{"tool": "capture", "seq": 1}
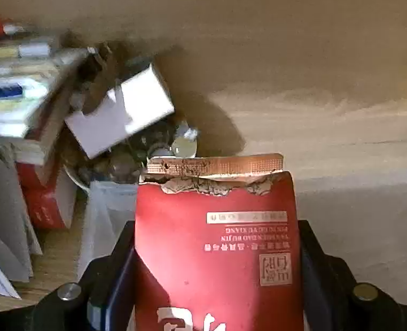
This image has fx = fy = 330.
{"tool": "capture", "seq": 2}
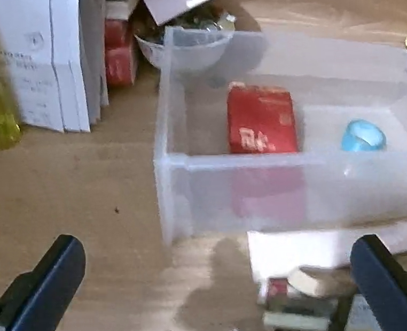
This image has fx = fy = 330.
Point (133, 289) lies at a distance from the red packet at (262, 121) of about 0.164 meters.
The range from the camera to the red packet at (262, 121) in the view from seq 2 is 0.264 meters.
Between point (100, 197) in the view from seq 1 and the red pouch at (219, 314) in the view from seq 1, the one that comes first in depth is the red pouch at (219, 314) in the view from seq 1.
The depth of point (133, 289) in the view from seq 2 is 0.185 meters.
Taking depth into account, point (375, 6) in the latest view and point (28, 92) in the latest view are 0.435 meters apart.
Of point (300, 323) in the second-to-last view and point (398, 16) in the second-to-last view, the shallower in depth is point (300, 323) in the second-to-last view.
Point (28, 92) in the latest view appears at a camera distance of 0.255 meters.
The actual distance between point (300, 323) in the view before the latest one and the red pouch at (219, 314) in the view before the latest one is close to 0.025 meters.
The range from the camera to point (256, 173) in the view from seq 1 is 0.112 meters.
